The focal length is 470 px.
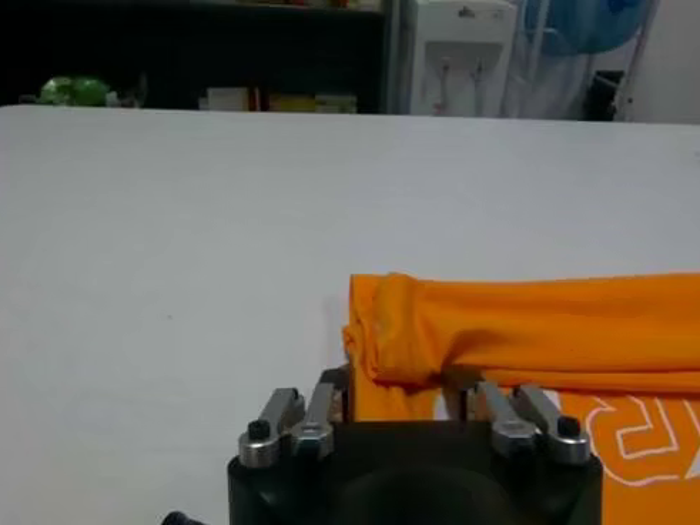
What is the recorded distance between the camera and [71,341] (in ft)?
0.79

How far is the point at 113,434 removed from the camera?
196 mm

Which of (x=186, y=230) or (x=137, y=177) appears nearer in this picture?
(x=186, y=230)

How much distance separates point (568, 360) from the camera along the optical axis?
0.833 feet

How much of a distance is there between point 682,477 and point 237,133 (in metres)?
0.46

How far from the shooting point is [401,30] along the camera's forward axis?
4.788 ft

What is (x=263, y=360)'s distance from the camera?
230mm

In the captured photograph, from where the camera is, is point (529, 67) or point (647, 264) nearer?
point (647, 264)

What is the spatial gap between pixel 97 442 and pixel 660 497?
248 mm

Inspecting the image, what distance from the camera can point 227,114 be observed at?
53.6 cm

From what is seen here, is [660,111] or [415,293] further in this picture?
[660,111]

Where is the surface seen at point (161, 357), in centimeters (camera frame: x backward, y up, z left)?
(-23.2, -4.6, 9.1)

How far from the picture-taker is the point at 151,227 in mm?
332

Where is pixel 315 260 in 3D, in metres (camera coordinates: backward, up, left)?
(-0.300, 0.001, 0.021)

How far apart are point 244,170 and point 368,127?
162 mm

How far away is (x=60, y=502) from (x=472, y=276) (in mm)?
228

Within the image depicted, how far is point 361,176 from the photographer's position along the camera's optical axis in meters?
0.41
